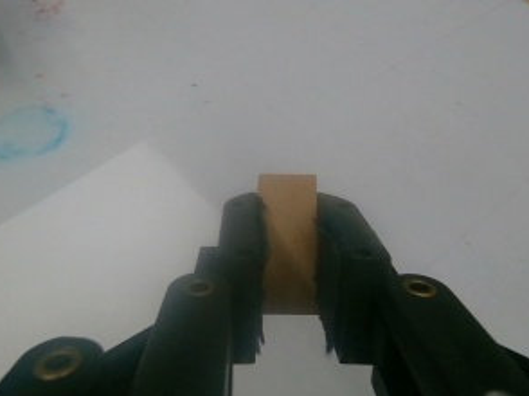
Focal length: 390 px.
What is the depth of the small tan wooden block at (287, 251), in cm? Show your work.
Physical size ≈ 3.8 cm
Opposite edges: (287, 175), (287, 314)
Size in the image = 314 − 175 = 139 px
Distance = focal length × physical size ÷ size in the image = 390 × 3.8 ÷ 139 = 10.7 cm
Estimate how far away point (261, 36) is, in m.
0.298
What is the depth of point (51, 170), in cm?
23.7
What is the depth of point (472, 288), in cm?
20.3
